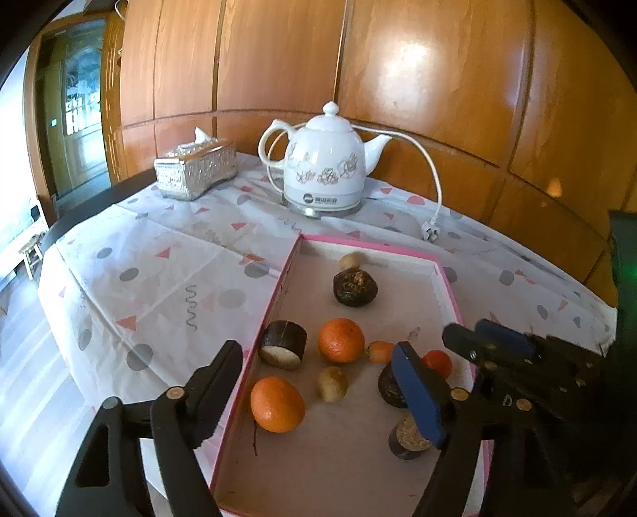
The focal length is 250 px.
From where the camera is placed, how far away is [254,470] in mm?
126

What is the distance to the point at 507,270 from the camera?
327 mm

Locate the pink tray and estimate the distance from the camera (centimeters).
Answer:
(275, 294), 22.7 centimeters

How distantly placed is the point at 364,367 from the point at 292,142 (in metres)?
0.364

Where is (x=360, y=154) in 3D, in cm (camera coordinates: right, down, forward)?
(7.5, -20.6, 36.8)

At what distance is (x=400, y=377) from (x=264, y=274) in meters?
0.221

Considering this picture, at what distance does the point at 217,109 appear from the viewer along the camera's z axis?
0.554 metres

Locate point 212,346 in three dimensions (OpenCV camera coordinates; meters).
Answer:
(-0.096, 0.065, 0.204)

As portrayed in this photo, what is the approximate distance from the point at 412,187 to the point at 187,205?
0.474 metres

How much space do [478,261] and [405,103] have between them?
342mm

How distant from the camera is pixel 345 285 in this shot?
250 mm

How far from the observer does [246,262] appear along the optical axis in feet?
0.995

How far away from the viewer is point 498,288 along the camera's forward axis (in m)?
0.312

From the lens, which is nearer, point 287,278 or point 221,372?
point 221,372

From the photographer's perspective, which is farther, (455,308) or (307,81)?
(307,81)

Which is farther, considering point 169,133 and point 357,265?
point 169,133

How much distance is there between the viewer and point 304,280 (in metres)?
0.282

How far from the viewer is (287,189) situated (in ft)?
1.377
